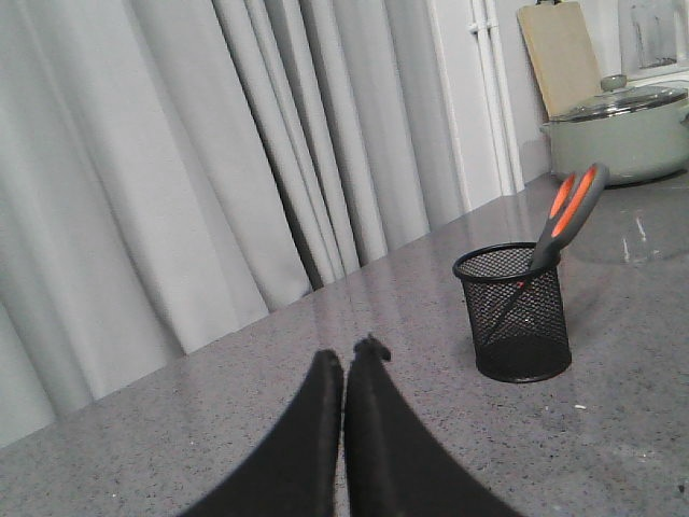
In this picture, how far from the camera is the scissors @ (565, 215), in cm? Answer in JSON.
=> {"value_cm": 43.2}
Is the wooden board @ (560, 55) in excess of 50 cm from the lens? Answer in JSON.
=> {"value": true}
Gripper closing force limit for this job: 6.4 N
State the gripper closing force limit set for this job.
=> 6.4 N
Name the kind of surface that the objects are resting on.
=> A grey speckled tabletop
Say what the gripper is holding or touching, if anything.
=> The gripper is not holding or touching anything.
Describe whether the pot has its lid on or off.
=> The pot has its lid on.
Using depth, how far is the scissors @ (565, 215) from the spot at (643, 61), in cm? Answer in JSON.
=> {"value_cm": 99.8}
